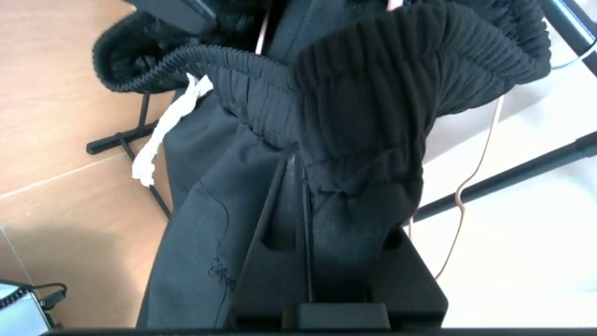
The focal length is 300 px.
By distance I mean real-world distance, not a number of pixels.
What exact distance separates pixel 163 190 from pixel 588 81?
118.8 cm

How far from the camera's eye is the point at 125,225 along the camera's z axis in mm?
1033

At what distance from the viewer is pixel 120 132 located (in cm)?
114.7

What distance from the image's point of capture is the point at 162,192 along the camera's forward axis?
1136 millimetres

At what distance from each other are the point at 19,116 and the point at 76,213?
1.276 ft

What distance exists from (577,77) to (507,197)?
0.26 metres

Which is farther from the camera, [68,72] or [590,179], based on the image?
[68,72]

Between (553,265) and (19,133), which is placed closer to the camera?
(553,265)

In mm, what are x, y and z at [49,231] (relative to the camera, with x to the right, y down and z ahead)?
(-767, 191, 926)

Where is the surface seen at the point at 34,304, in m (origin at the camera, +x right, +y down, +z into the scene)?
(-0.595, 0.307, 0.678)

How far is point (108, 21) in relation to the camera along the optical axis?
1.31 m

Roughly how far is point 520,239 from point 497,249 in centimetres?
6.2

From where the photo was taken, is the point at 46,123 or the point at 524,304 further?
the point at 46,123

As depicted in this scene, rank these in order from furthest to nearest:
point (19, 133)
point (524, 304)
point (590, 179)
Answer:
point (19, 133), point (524, 304), point (590, 179)

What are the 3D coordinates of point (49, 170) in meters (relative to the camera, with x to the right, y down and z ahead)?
(-0.819, 0.002, 0.989)

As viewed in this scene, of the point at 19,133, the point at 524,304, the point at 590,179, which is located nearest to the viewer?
the point at 590,179

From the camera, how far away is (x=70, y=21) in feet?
4.04

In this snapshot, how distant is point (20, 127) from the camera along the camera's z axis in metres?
0.99

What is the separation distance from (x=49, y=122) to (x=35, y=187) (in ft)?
0.78

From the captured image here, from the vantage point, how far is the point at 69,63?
3.792 feet

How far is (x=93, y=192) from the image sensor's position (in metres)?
1.03

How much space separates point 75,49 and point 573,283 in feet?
5.62

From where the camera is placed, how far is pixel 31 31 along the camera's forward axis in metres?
1.14
